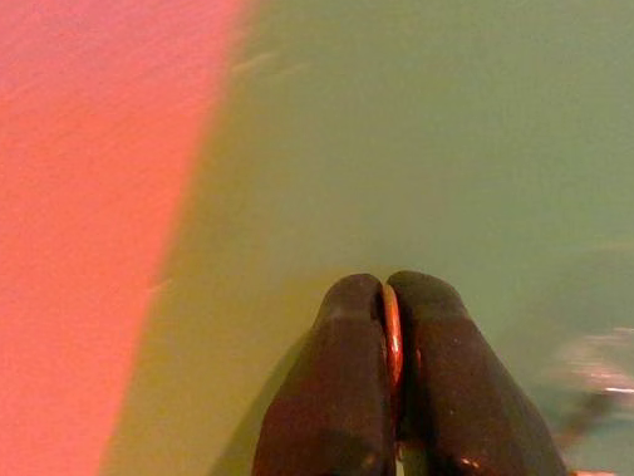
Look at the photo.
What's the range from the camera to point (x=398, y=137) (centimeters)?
8.7

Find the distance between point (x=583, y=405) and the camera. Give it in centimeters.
10.5

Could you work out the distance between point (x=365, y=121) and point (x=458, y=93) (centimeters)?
1.6

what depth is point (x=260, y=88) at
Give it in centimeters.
8.5

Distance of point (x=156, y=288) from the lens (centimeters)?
10.5

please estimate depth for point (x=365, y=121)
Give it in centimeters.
8.7

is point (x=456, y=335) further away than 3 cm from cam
yes

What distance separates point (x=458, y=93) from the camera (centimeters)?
8.4

